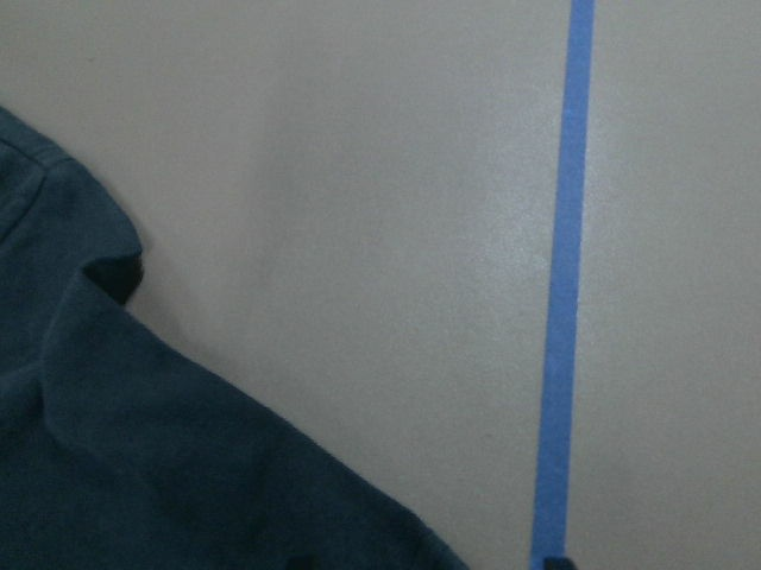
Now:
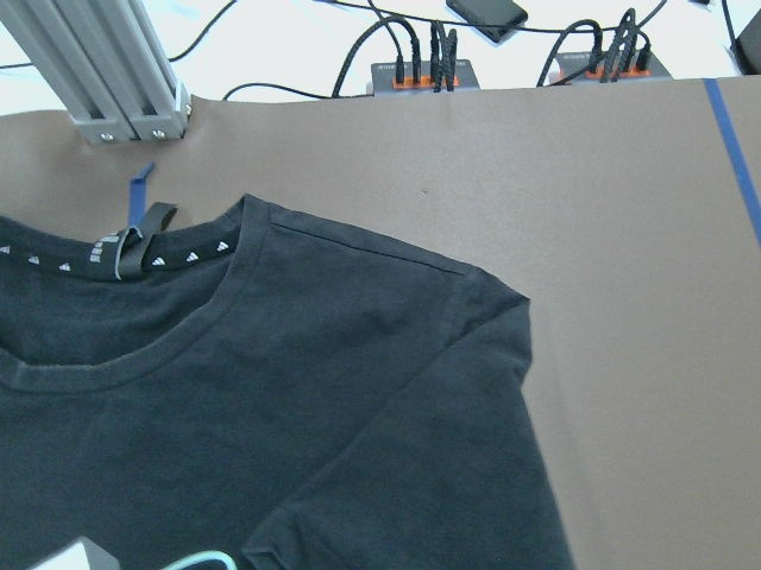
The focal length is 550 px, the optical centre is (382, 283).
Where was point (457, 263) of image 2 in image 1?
[61, 153]
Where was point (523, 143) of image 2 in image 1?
[261, 18]
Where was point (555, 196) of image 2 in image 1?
[267, 94]
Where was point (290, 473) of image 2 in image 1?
out of view
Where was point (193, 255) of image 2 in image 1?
out of view
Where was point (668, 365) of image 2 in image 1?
[307, 374]
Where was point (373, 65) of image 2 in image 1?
out of view
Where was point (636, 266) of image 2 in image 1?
[336, 213]
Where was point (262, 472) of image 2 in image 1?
out of view
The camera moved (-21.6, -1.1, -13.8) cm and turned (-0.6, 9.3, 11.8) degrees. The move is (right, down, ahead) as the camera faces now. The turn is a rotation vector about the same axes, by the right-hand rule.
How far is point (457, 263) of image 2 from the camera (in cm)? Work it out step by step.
In image 1: (61, 153)
Lens distortion: small
With the camera's turn undone = (61, 153) rotated by (0.6, -9.3, -11.8) degrees = (-97, 217)
Shift in x = -97 - 457 = -554 px
Pixels from centre = -97 - 382 = -479 px
Depth = (focal length * move right - pixels from centre * move ahead) / shift = (550 * (-21.6) - (-479) * (-13.8)) / (-554) = (-11880 - 6610.2) / (-554) = -18490.2 / (-554) = 33.4 cm
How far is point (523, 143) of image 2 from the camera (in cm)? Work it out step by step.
In image 1: (261, 18)
Lens distortion: small
With the camera's turn undone = (261, 18) rotated by (0.6, -9.3, -11.8) degrees = (106, 37)
Shift in x = 106 - 523 = -417 px
Pixels from centre = 106 - 382 = -276 px
Depth = (focal length * move right - pixels from centre * move ahead) / shift = (550 * (-21.6) - (-276) * (-13.8)) / (-417) = (-11880 - 3808.8) / (-417) = -15688.8 / (-417) = 37.6 cm
